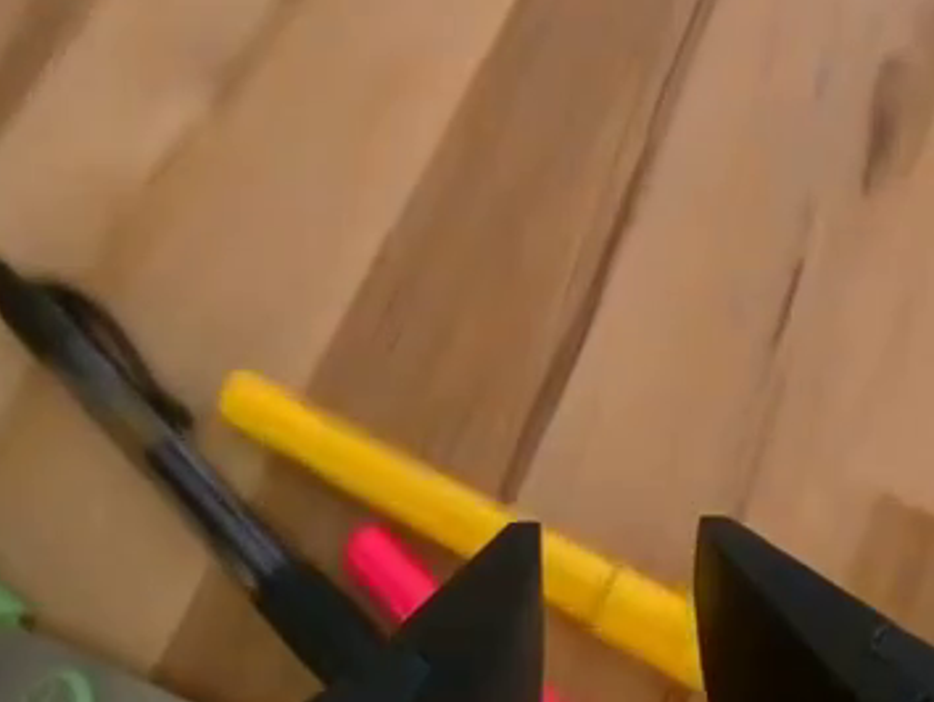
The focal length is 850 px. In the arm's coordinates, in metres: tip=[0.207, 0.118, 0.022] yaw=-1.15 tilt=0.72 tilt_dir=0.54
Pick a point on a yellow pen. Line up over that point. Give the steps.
Yellow pen: pixel (602, 592)
Where the gripper would land: (618, 584)
Gap right in the picture ≈ -0.003 m
Gap up in the picture ≈ -0.001 m
Picture right, in the arm's axes = (cos(yaw), sin(yaw)) = (cos(-1.15), sin(-1.15)) = (0.408, -0.913)
Picture up, in the arm's axes = (-sin(yaw), cos(yaw)) = (0.913, 0.408)
Move = gap right × picture right + gap up × picture up = -0.003 × (0.408, -0.913) + (-0.001) × (0.913, 0.408) = (-0.002, 0.002) m
Goal = tip + move = (0.207, 0.118) + (-0.002, 0.002) = (0.205, 0.120) m
Length of the move = √((-0.002)² + 0.002²) = 0.003 m
Lined up already (within 0.02 m)? 0.003 < 0.02, so yes
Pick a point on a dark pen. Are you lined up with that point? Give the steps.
Dark pen: pixel (62, 325)
Where the gripper would land: (618, 584)
Gap right in the picture ≈ -0.100 m
Gap up in the picture ≈ 0.048 m
Picture right, in the arm's axes = (cos(yaw), sin(yaw)) = (cos(-1.15), sin(-1.15)) = (0.408, -0.913)
Picture up, in the arm's axes = (-sin(yaw), cos(yaw)) = (0.913, 0.408)
Move = gap right × picture right + gap up × picture up = -0.100 × (0.408, -0.913) + 0.048 × (0.913, 0.408) = (0.003, 0.111) m
Goal = tip + move = (0.207, 0.118) + (0.003, 0.111) = (0.210, 0.229) m
Length of the move = √(0.003² + 0.111²) = 0.111 m
Lined up (within 0.02 m)? 0.111 ≥ 0.02, so no
